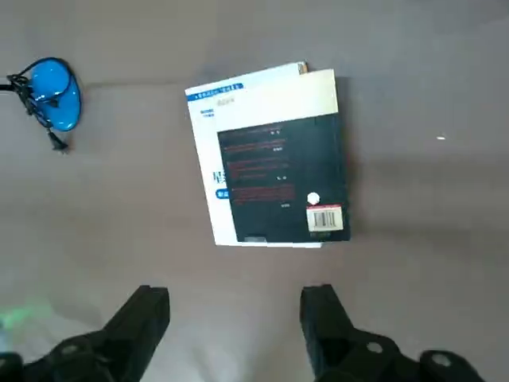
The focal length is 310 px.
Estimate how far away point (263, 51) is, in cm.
42.4
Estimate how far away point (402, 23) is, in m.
0.349
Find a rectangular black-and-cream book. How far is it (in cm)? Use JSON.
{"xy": [280, 129], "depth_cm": 38.2}
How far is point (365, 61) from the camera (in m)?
0.375
